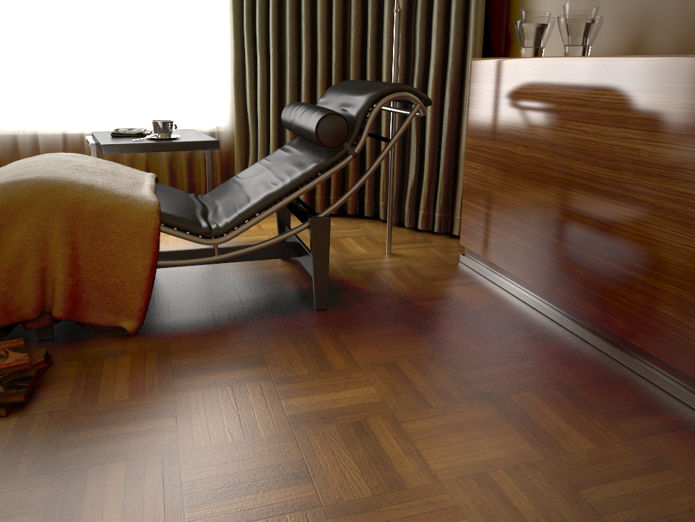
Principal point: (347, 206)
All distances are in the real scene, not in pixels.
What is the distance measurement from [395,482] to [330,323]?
81 cm

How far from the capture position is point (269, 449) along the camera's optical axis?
136cm

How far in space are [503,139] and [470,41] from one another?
80cm

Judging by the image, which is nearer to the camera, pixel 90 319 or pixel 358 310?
pixel 90 319

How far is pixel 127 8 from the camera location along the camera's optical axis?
11.2 feet

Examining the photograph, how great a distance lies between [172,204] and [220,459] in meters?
1.04

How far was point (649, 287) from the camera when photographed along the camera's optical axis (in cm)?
167

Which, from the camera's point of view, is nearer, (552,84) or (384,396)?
(384,396)

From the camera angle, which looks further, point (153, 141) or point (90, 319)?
point (153, 141)

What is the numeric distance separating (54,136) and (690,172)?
3198 mm

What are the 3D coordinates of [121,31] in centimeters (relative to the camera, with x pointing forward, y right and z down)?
(342, -129, -100)

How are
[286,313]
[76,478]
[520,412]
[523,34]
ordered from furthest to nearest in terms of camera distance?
[523,34] > [286,313] > [520,412] > [76,478]

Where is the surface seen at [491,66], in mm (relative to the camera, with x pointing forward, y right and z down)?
(2370, 570, -553)

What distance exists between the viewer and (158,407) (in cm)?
152

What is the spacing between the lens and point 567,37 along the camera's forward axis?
2.09 metres

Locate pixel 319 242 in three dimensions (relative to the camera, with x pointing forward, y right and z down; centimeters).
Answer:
(209, -10, 12)

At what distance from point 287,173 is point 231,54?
177cm

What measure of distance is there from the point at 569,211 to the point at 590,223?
106mm

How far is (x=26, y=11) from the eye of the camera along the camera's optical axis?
10.8 ft

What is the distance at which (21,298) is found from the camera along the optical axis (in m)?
1.81

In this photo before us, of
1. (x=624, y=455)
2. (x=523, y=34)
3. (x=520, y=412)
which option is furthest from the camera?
(x=523, y=34)

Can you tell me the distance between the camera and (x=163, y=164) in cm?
365

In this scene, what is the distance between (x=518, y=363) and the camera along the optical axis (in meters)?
1.79
